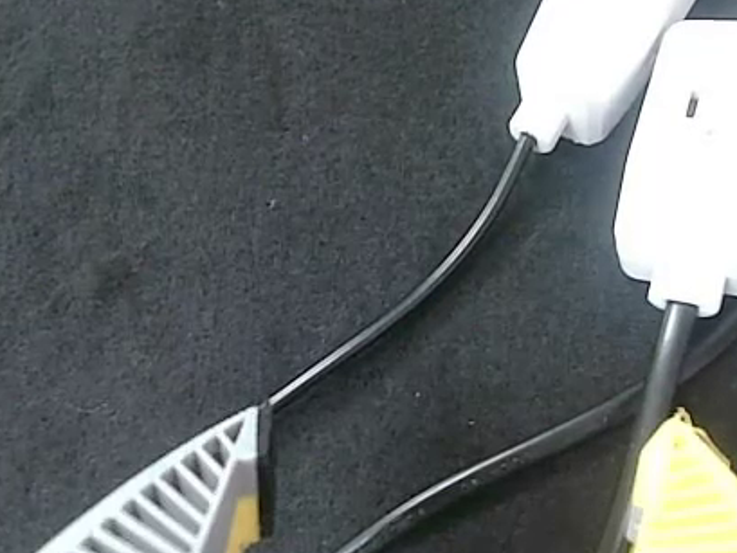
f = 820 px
Compare the outlet socket at [727, 145] with pixel [689, 472]: which one is closer to the camera?

Pixel [689, 472] sits closer.

Pixel [116, 487] — depth?

The camera is 16.7 centimetres from pixel [116, 487].

Looking at this photo, what's the depth of pixel [303, 235]?

About 18.2 centimetres from the camera.

From where this photo was taken, how far away is pixel [500, 498]?

15.6 centimetres, roughly.

